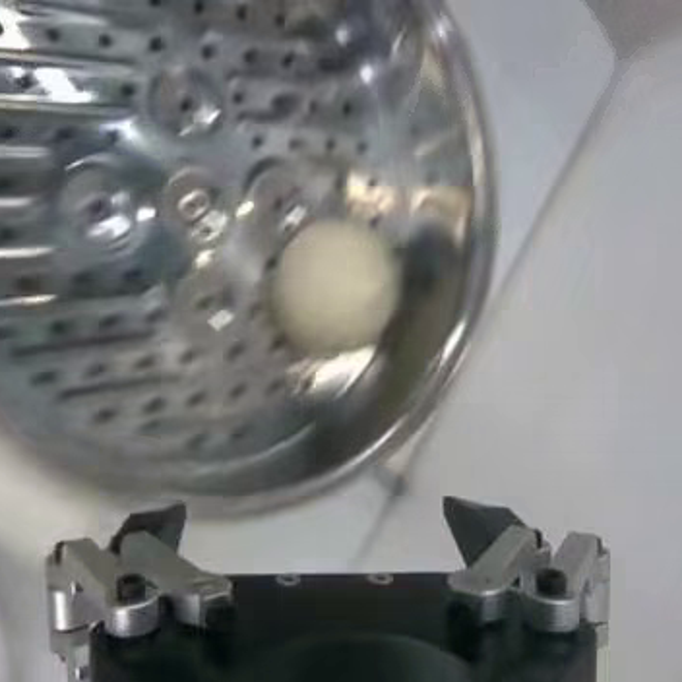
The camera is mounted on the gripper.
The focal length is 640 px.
How wide does the hand have to open to take the baozi? Reply in plain English.
The estimated width of the baozi is 0.069 m.
What is the true 3D distance from the steamer seen at (55, 233) to the baozi seen at (338, 278)? Reply in plain English.
The baozi lies at a distance from the steamer of about 0.142 m.
